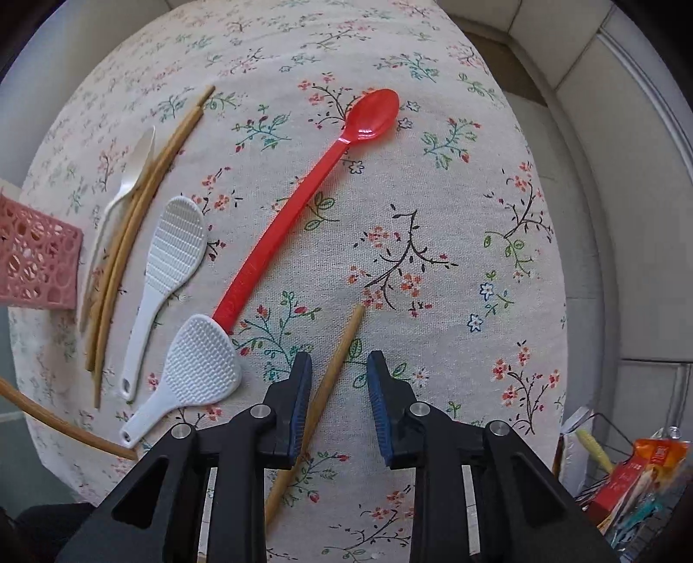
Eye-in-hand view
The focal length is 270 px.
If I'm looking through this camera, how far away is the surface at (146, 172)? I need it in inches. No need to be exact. Around 5 in.
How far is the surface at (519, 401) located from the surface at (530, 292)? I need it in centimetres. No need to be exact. Around 6 cm.
